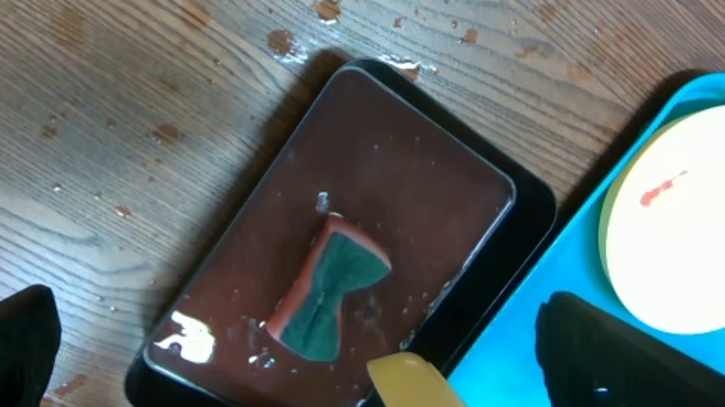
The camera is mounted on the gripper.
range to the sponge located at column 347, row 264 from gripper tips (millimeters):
242
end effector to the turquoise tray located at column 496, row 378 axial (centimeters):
20.4
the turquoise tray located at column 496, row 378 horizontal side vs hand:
right
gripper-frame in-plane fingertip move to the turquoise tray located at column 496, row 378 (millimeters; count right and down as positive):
[161, 280]
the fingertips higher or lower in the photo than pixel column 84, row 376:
higher
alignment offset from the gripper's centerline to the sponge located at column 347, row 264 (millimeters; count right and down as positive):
[32, 148]
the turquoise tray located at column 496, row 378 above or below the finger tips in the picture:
below
